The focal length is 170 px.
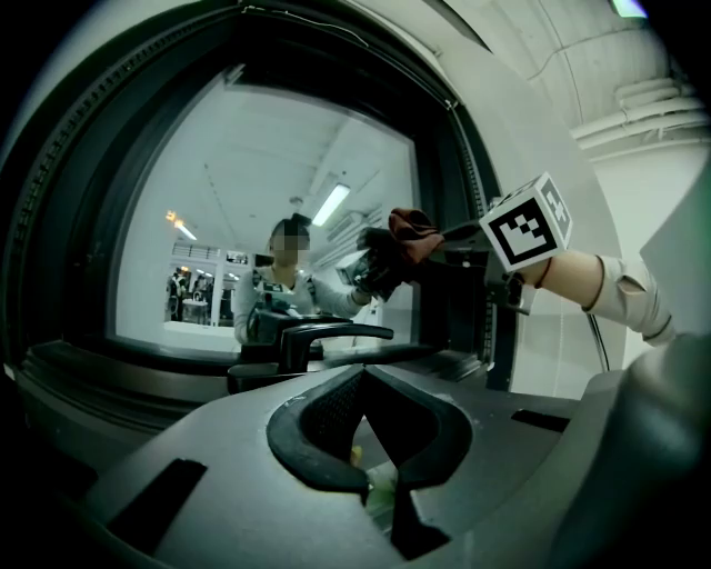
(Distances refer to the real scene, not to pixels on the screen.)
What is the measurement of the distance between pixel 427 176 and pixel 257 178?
2.531 meters

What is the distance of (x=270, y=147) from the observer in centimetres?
149.2

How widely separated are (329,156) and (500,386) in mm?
2135

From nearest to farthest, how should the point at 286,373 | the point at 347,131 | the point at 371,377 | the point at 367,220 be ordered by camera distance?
the point at 371,377 → the point at 286,373 → the point at 347,131 → the point at 367,220

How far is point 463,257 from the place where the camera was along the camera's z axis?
7.89 inches

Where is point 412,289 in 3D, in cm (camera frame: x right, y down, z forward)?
(16.0, 1.6, 48.3)

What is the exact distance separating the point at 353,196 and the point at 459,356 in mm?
2564

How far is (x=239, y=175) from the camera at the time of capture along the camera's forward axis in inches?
72.86

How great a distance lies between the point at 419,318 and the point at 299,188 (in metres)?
2.512

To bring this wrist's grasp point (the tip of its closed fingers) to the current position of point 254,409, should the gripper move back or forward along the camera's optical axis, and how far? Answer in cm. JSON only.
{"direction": "back", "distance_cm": 6.0}

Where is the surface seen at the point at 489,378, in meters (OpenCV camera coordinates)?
(0.272, 0.196, 0.270)

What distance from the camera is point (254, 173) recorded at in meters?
1.867

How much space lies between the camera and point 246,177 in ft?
6.272

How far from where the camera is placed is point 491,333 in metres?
0.270

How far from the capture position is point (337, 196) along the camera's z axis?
200.6 centimetres

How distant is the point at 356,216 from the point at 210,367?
293.6 cm

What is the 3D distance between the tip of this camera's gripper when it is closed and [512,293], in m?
0.212

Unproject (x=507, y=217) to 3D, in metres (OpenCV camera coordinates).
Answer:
(0.142, -0.064, 0.123)

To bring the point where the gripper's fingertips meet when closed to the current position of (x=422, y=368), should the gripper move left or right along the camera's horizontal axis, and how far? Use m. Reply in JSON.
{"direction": "right", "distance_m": 0.087}

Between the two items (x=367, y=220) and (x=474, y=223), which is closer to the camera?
(x=474, y=223)

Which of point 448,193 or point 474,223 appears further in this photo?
point 448,193

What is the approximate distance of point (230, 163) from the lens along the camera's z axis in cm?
163.8

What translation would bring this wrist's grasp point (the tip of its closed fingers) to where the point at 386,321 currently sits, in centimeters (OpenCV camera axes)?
(9.6, 8.8, 51.0)

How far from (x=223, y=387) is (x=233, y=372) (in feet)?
0.085

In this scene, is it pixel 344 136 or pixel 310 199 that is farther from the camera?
pixel 310 199

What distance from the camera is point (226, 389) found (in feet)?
0.375

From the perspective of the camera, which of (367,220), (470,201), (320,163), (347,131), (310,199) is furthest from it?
(367,220)
